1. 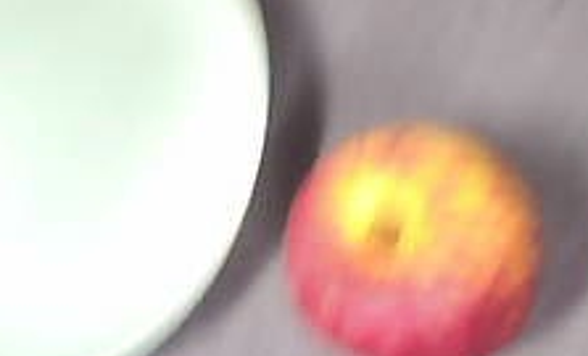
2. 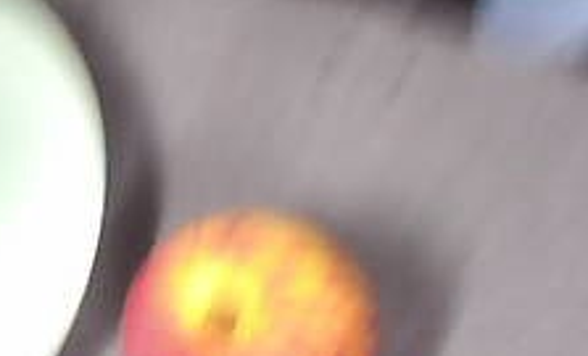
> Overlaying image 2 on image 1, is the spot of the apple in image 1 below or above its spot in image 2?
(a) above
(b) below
a
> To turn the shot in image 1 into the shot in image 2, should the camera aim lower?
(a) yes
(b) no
b
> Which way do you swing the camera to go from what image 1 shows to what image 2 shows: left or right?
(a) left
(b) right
b
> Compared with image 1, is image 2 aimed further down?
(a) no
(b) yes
a
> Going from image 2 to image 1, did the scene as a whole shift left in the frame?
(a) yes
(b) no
b
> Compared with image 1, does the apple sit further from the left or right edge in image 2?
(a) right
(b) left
a
